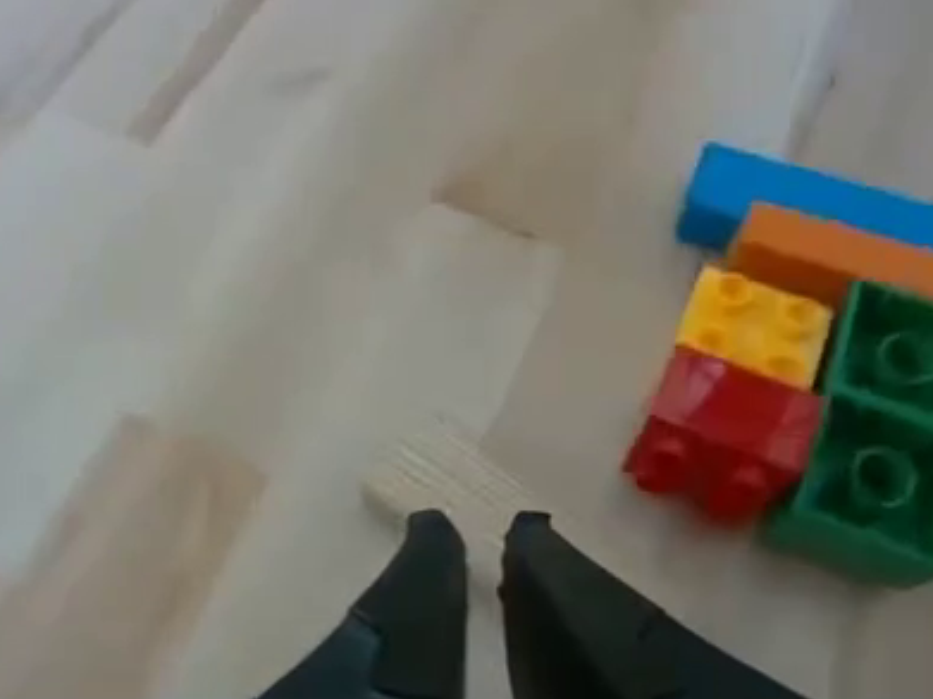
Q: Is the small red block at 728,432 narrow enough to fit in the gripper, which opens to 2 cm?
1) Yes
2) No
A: 2)
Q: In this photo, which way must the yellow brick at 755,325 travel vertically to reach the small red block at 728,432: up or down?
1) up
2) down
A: 2)
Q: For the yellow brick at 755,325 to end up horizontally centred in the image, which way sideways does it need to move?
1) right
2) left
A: 2)
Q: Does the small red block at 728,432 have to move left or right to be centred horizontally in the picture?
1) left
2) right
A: 1)
